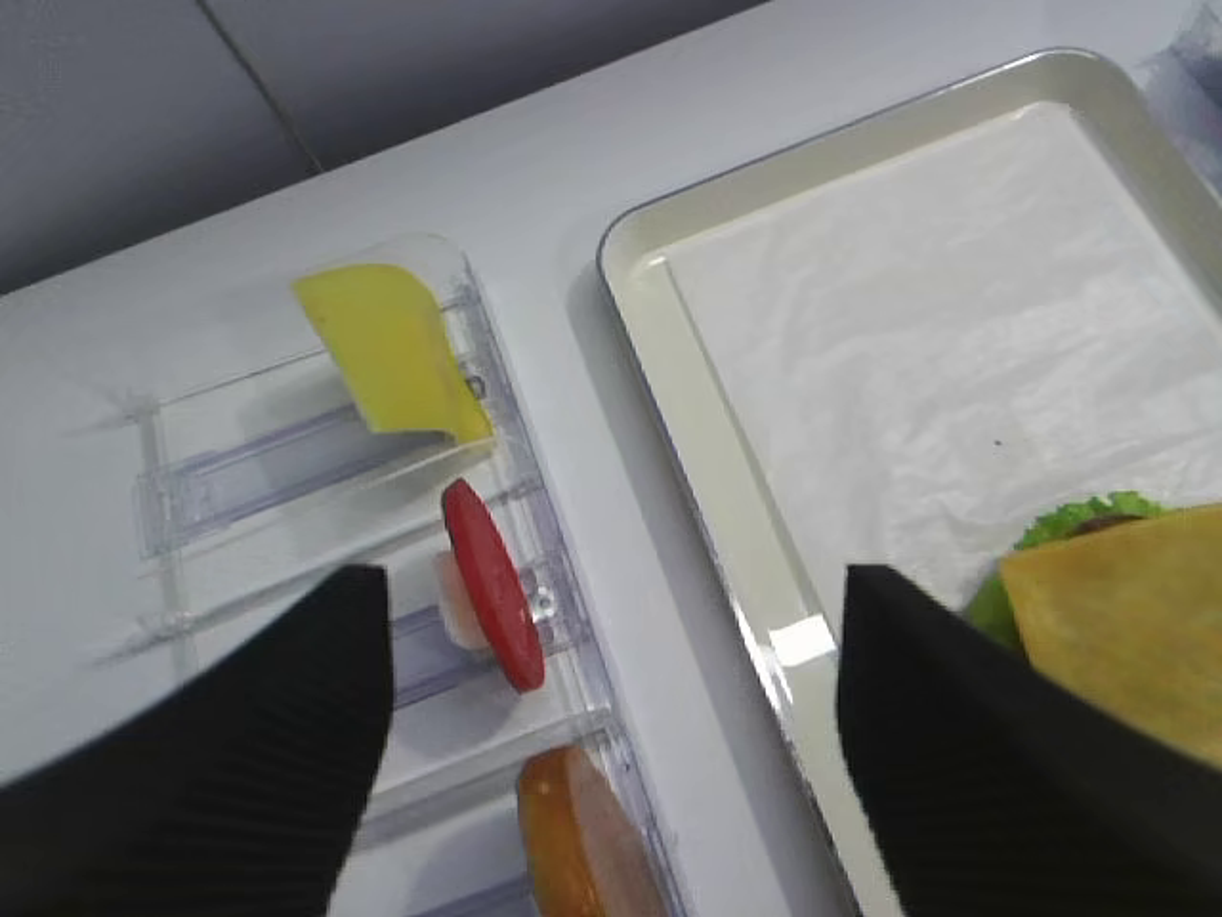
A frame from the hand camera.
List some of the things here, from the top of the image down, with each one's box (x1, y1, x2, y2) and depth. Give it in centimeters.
- beige tray: [600, 50, 1222, 917]; 37.2 cm
- white paper sheet: [668, 103, 1222, 627]; 40.8 cm
- yellow cheese slice: [294, 264, 493, 443]; 37.6 cm
- red tomato slice: [441, 480, 544, 693]; 34.1 cm
- green lettuce: [964, 491, 1167, 657]; 34.0 cm
- yellow cheese slice: [1001, 506, 1222, 768]; 31.2 cm

